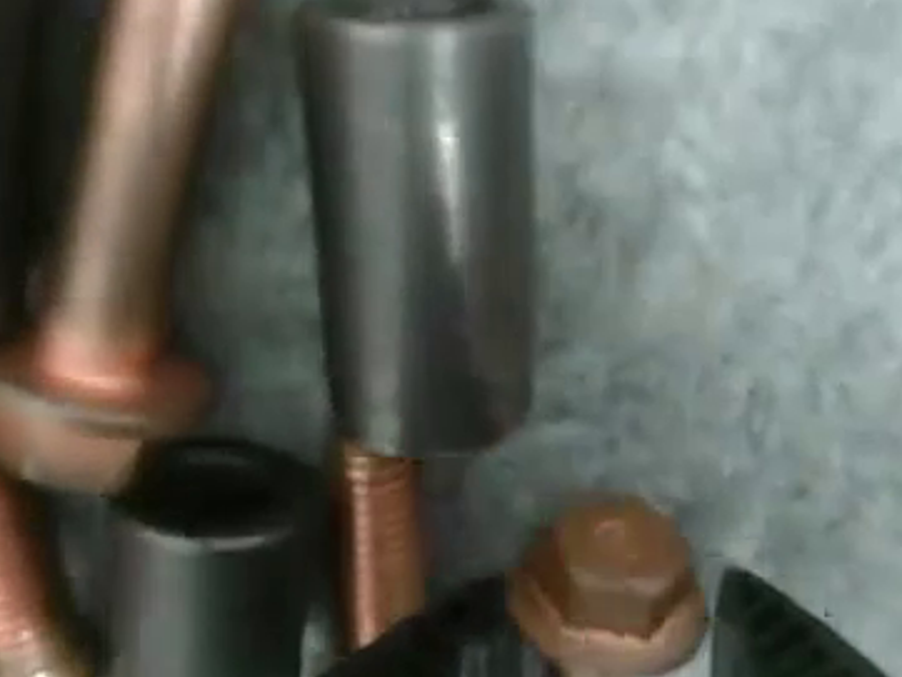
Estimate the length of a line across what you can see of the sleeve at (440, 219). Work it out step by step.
True size ≈ 1.8 cm
Opposite edges: (311, 222), (536, 218)
Apparent size = √((536 − 311)² + (222 − 218)²) = 225 px
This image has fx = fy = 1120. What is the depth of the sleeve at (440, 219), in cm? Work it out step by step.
Depth = focal length × true size ÷ apparent size = 1120 × 1.8 ÷ 225 = 9.0 cm
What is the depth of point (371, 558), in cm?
10.7
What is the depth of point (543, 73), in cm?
9.7
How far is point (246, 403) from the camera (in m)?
0.108
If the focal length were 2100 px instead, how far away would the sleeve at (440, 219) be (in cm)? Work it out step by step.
Depth = focal length × true size ÷ apparent size = 2100 × 1.8 ÷ 225 = 16.8 cm
